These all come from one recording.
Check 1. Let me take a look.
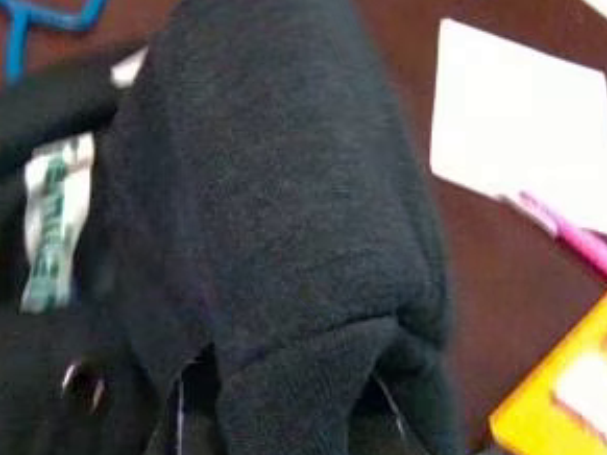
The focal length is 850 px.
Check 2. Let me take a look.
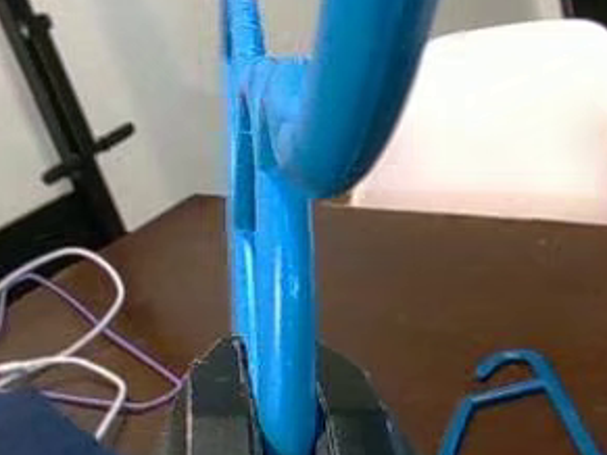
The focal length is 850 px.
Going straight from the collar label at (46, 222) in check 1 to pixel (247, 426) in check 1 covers 19.4 cm.
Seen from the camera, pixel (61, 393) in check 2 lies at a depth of 58.2 cm.
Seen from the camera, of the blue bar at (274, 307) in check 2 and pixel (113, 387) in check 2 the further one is pixel (113, 387) in check 2.
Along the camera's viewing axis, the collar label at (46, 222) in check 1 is 25.3 cm out.
